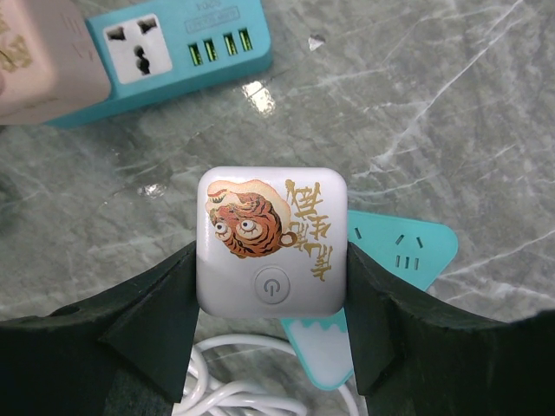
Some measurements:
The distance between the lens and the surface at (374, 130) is 24.3 centimetres.
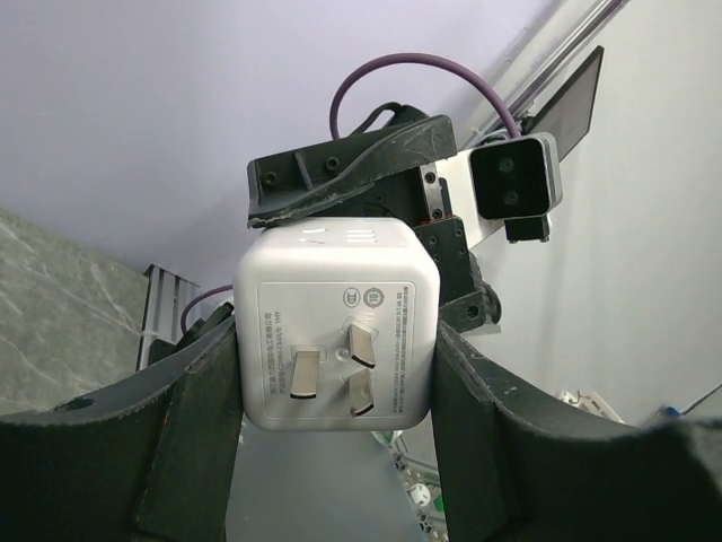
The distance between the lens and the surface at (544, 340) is 116.3 centimetres.
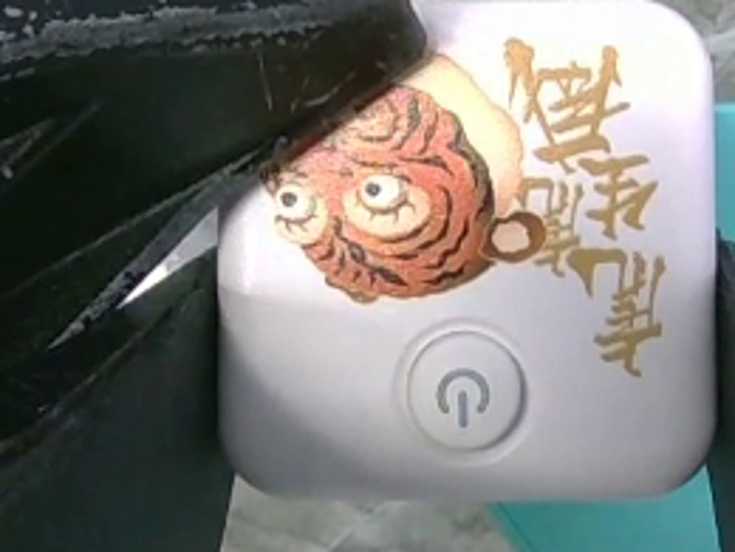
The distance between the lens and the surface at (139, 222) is 11.0 centimetres.
